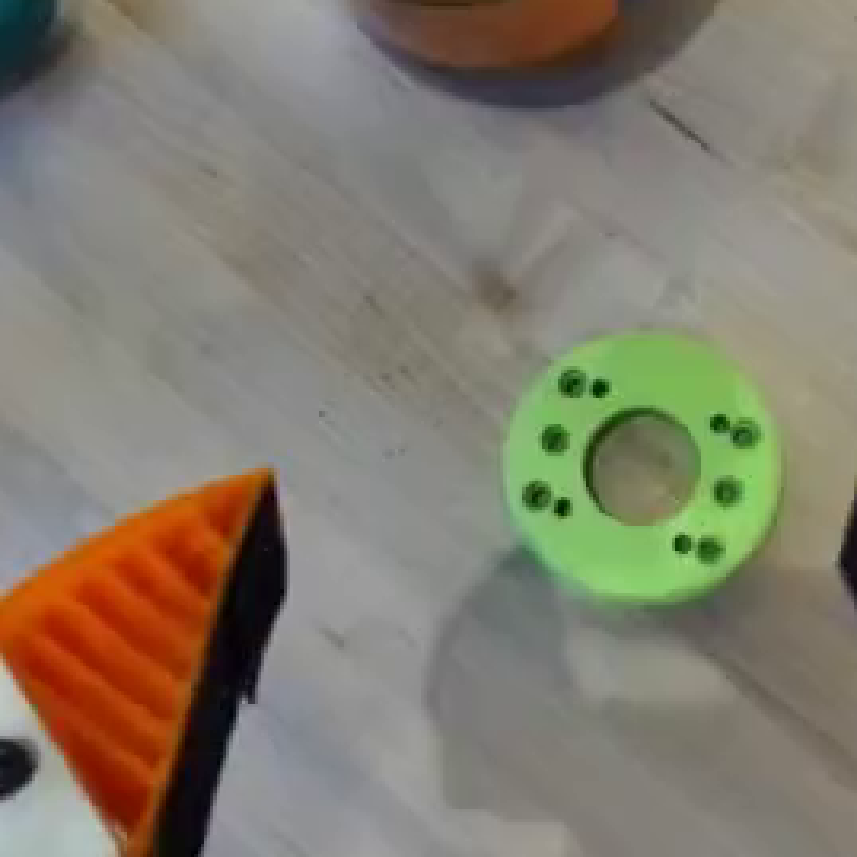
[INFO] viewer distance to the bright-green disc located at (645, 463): 0.389 meters
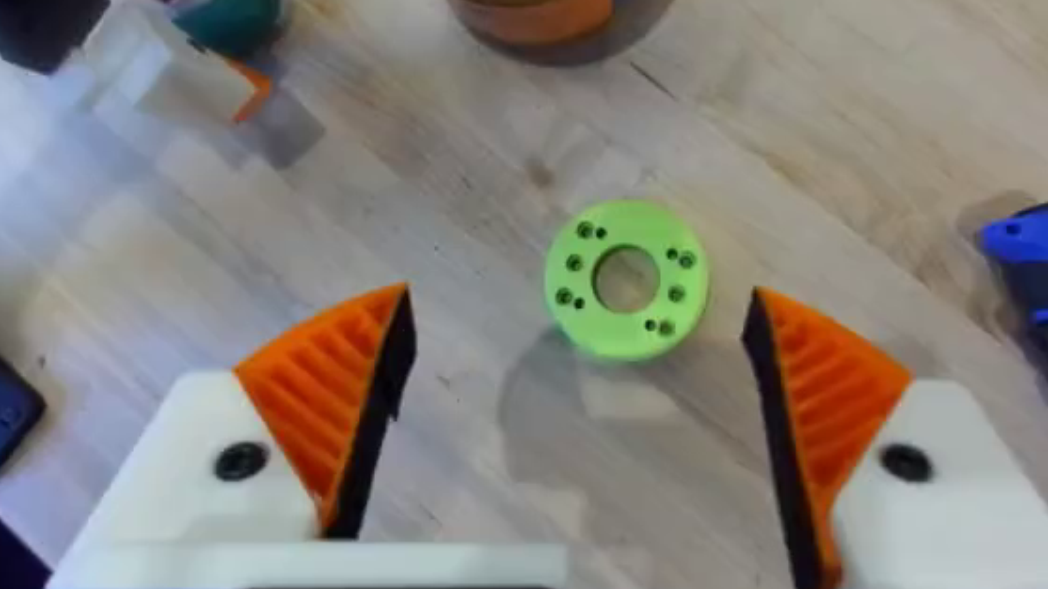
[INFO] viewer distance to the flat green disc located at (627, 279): 0.388 meters
